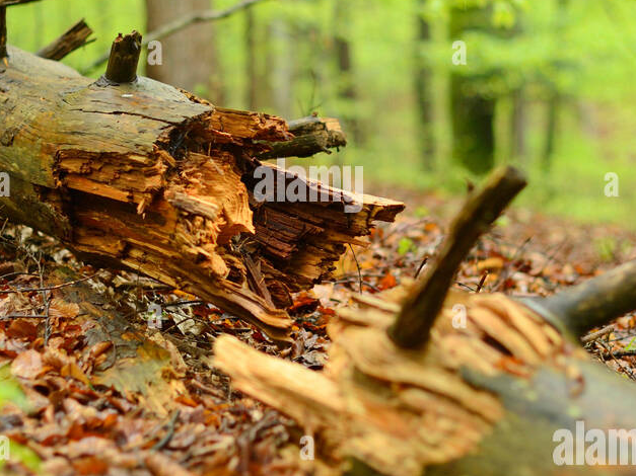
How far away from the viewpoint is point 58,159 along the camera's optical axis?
394 centimetres

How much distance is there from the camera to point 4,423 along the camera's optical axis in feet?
10.8

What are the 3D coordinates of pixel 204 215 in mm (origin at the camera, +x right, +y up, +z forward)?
(-525, 106, 3642)

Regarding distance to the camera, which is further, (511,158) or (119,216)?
(511,158)

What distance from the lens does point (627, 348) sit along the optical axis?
4.95 meters

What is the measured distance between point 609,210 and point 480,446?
20520mm

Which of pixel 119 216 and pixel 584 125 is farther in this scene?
pixel 584 125

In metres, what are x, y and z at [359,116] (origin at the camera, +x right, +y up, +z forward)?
(0.95, 2.79, 18.18)

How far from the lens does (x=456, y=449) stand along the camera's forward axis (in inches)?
105

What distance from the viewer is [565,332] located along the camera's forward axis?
2987 mm

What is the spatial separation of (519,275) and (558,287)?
291mm

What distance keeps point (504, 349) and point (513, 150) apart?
629 inches

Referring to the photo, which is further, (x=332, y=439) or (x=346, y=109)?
(x=346, y=109)

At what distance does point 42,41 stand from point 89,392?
15.5 meters

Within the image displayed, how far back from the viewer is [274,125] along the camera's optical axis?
397 cm

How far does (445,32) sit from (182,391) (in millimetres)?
11256

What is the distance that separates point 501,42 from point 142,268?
10517 mm

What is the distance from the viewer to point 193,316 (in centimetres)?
447

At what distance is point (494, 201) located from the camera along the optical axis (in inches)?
105

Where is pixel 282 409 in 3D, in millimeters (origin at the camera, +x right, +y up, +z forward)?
(-137, -661, 3043)

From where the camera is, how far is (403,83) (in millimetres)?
26679

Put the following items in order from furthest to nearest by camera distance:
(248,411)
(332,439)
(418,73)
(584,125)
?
(584,125) > (418,73) > (248,411) > (332,439)

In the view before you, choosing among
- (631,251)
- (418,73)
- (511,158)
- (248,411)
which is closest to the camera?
(248,411)
